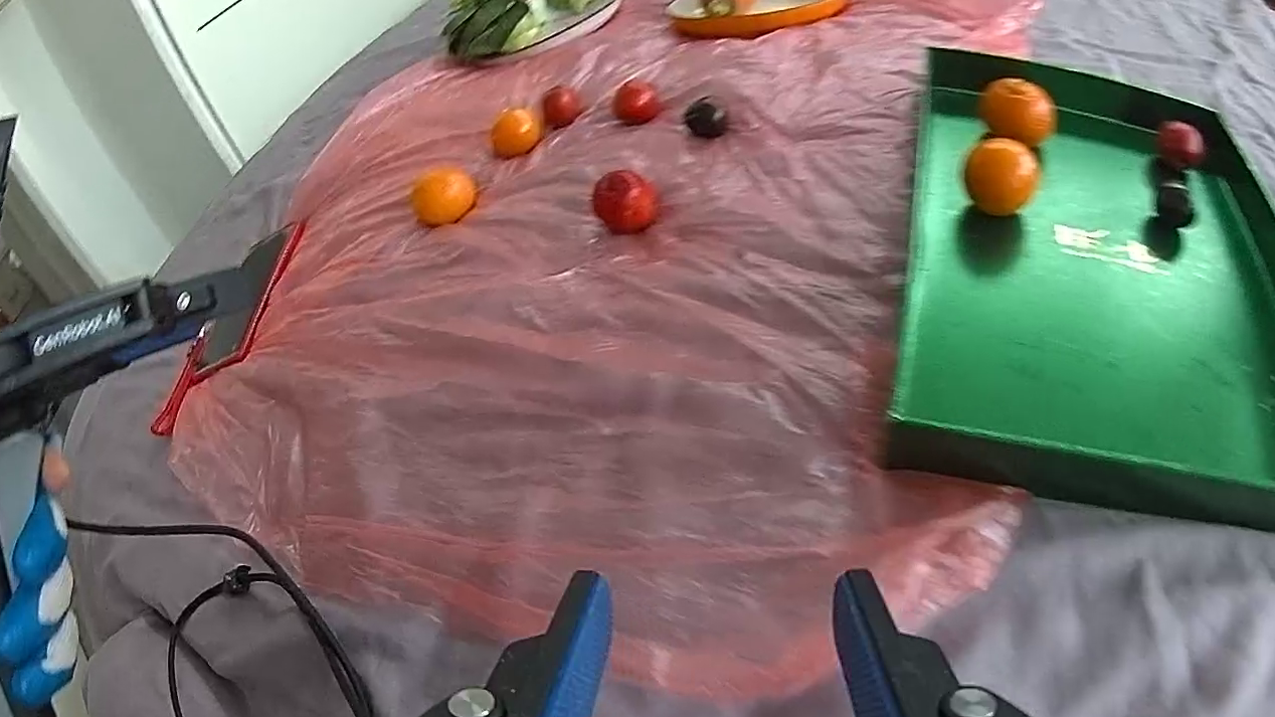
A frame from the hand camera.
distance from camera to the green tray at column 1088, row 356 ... 0.229 meters
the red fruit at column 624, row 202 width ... 0.036 meters
